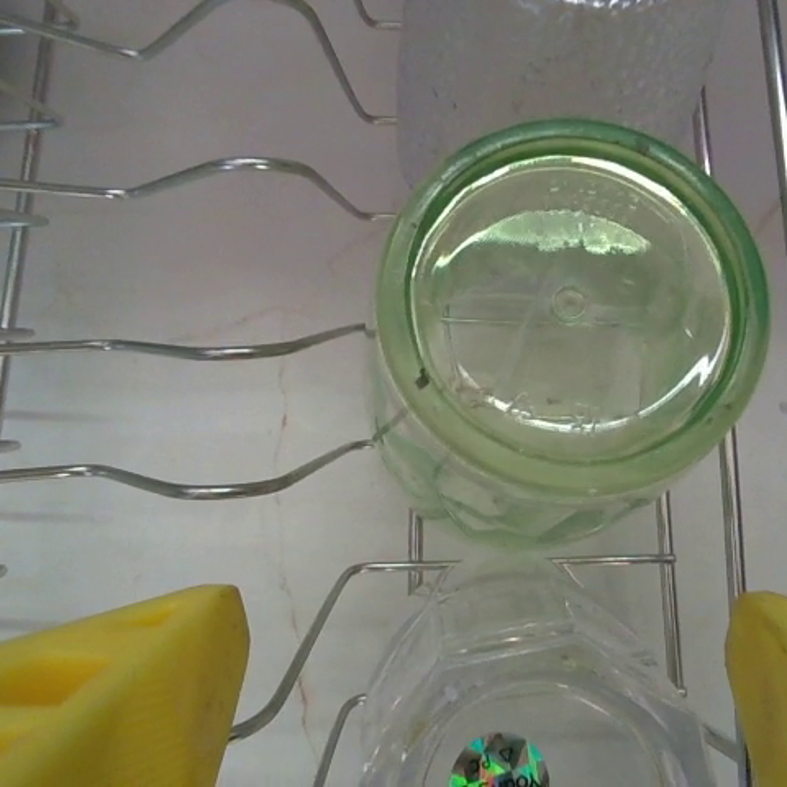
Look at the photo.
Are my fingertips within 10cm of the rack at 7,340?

no

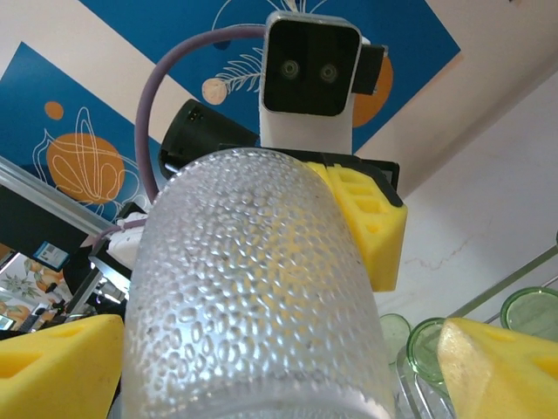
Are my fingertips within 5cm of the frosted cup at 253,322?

yes

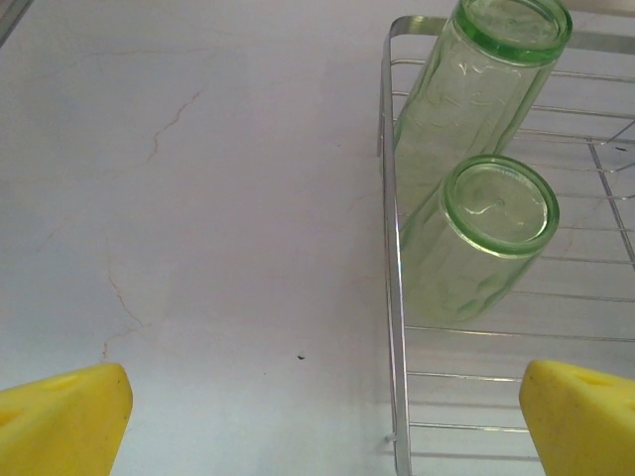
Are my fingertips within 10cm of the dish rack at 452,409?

no

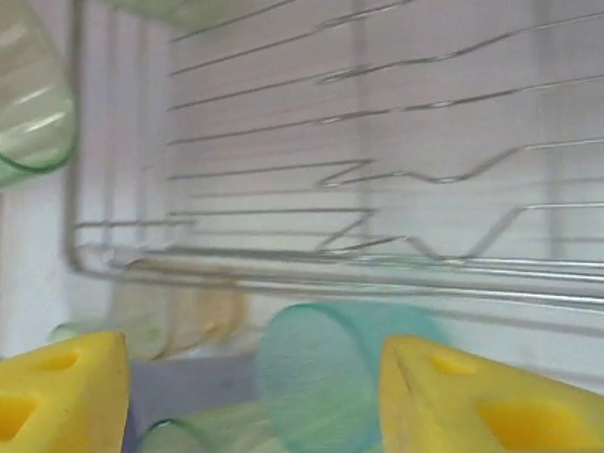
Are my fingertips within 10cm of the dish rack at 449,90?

no

